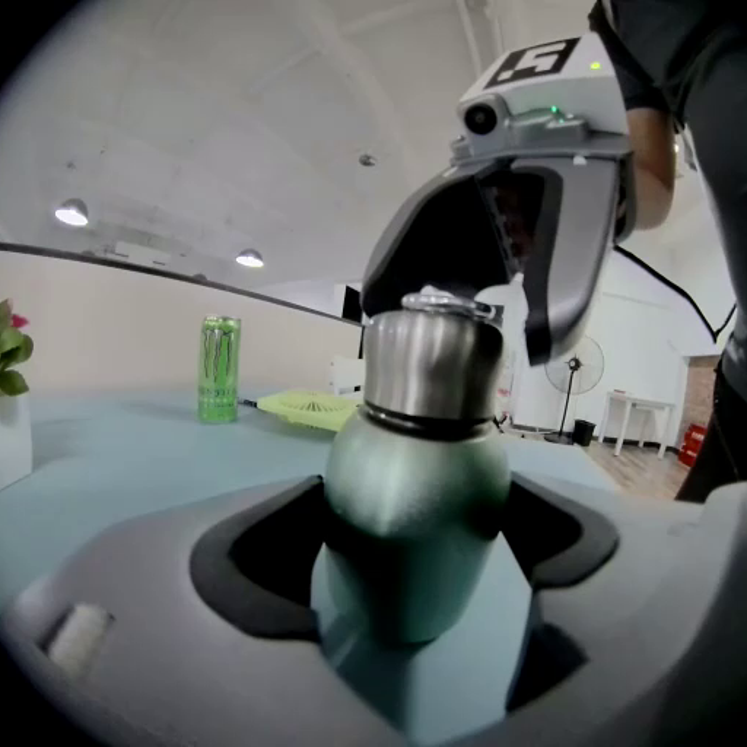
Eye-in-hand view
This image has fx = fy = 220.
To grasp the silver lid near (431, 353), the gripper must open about 53 mm.
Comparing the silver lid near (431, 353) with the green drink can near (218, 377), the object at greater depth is the green drink can.
